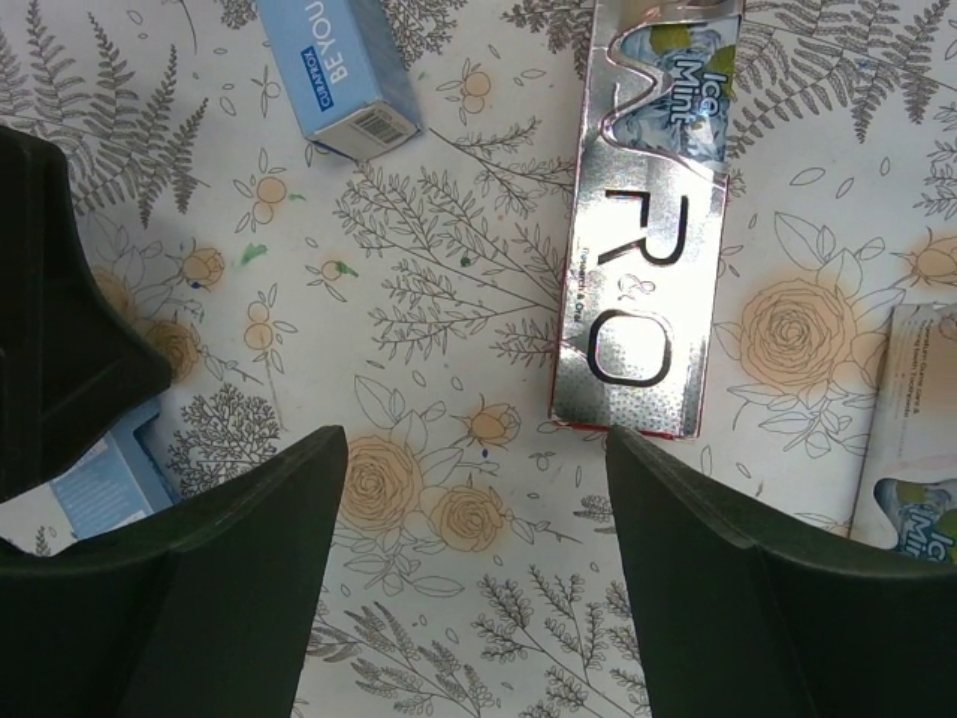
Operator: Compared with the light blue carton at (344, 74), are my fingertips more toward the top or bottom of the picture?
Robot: Bottom
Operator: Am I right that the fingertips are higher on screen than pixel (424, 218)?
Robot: No
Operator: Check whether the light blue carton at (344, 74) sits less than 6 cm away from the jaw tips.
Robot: No
